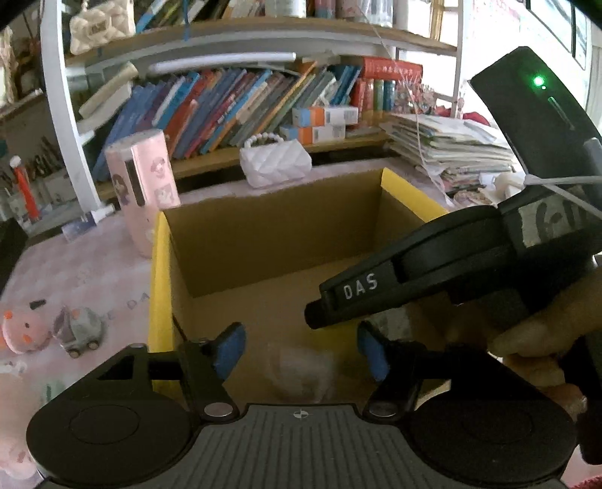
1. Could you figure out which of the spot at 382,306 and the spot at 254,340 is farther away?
the spot at 254,340
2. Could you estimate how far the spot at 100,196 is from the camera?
43.7 cm
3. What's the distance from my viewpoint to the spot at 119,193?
28.7 cm
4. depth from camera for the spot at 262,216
26.2 cm
